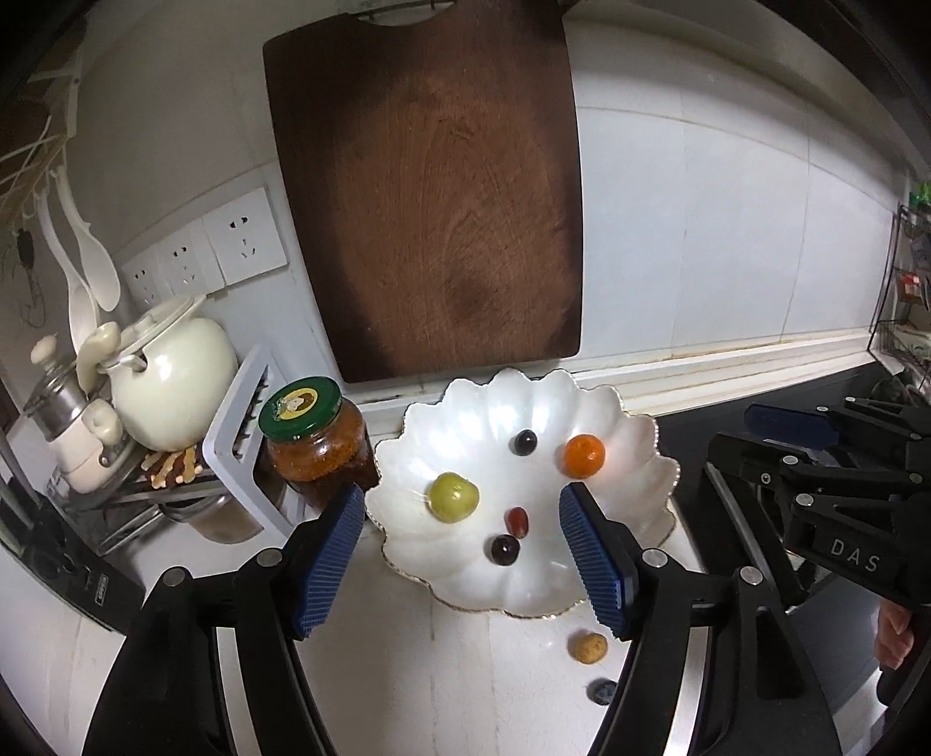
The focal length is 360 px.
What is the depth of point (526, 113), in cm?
23.1
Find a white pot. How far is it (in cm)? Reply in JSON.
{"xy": [175, 384], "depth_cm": 25.3}
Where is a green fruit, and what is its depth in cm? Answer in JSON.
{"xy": [454, 496], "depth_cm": 31.9}
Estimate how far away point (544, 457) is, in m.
0.39
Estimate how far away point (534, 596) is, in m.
0.26
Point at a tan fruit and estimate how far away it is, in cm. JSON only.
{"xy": [588, 647], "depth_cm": 21.2}
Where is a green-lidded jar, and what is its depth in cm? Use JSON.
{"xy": [317, 448], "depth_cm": 29.1}
